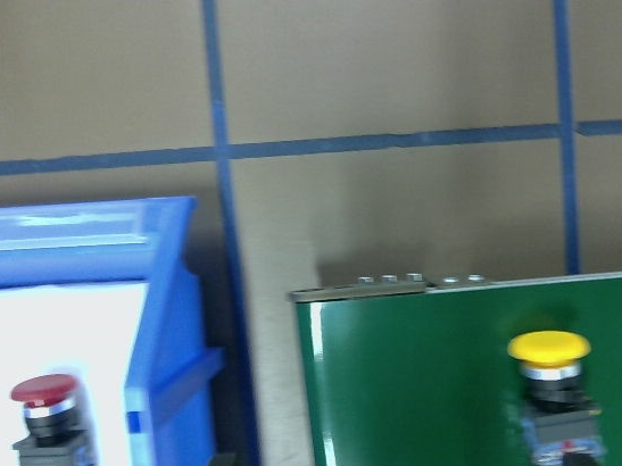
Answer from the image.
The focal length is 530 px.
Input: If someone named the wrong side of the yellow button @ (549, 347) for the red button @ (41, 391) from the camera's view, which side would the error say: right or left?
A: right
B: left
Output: A
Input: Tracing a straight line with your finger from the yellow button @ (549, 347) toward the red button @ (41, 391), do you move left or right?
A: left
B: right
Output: A
